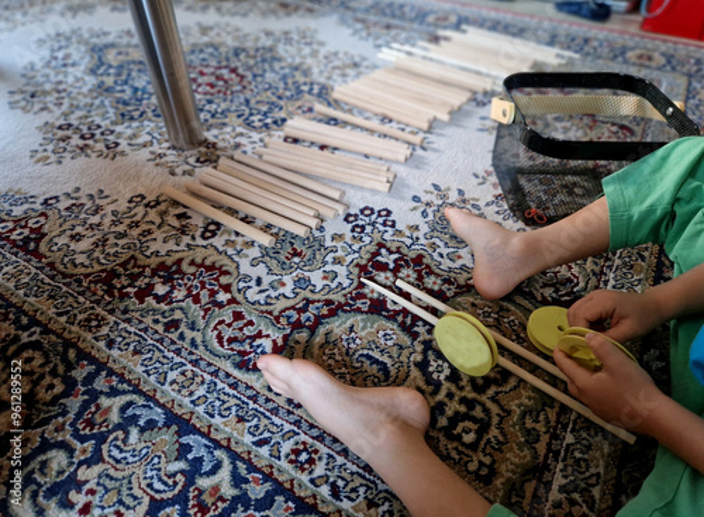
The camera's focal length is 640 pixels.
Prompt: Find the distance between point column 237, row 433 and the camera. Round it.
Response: 0.53 m

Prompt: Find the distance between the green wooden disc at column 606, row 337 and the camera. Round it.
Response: 0.51 m

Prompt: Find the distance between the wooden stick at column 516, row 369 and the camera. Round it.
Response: 0.57 m

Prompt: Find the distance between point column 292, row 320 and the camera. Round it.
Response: 0.62 m

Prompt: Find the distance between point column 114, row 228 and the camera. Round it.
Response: 0.72 m

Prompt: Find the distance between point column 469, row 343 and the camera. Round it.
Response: 0.56 m

